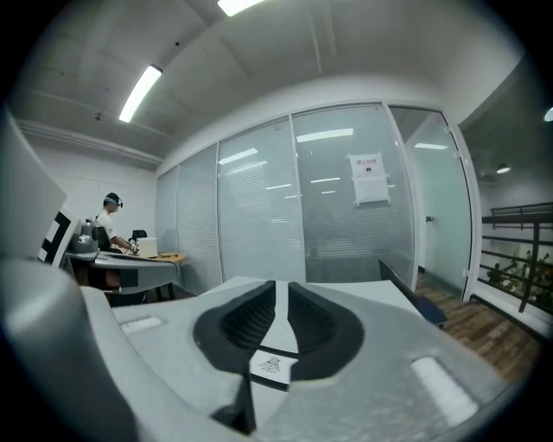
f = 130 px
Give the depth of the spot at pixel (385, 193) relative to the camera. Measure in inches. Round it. It's about 43 in away.
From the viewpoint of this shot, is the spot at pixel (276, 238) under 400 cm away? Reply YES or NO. YES
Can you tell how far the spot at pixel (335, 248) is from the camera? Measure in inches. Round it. 49 in or so.
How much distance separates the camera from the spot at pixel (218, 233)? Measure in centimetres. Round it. It's about 179 cm away.
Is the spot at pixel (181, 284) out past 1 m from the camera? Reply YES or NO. YES
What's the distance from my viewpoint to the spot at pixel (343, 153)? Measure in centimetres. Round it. Somewhere near 123 cm.
